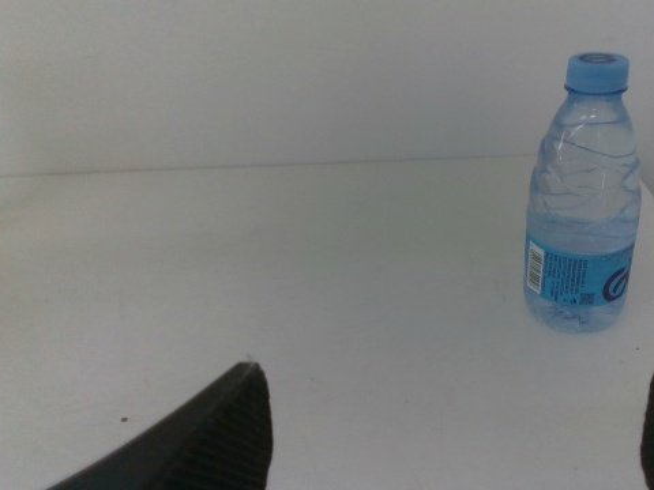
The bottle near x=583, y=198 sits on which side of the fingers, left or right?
right
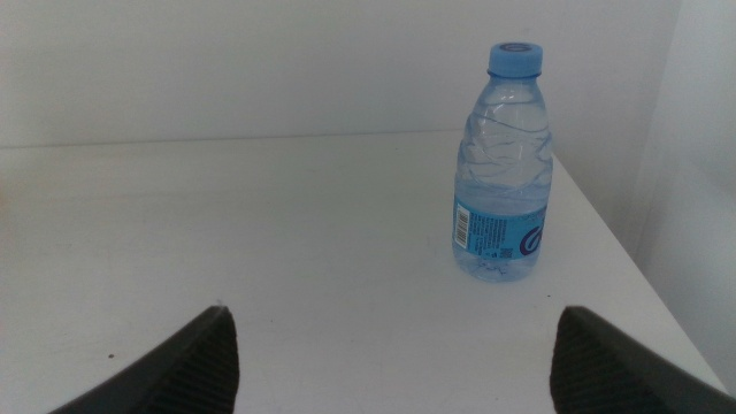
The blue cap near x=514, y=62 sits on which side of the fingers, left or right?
right
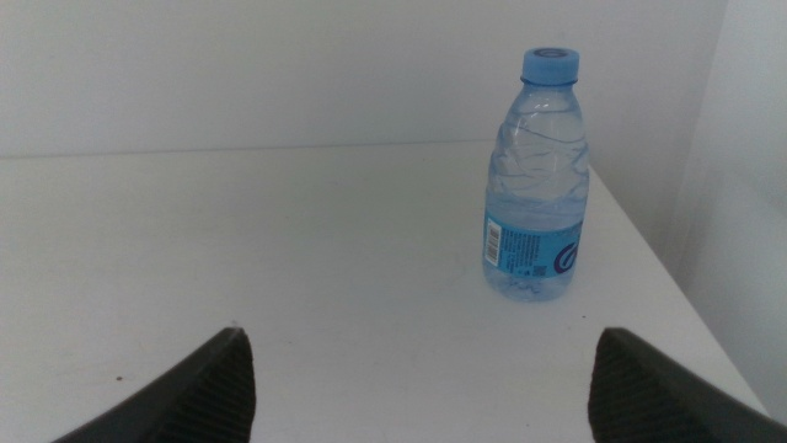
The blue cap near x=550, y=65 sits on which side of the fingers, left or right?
right
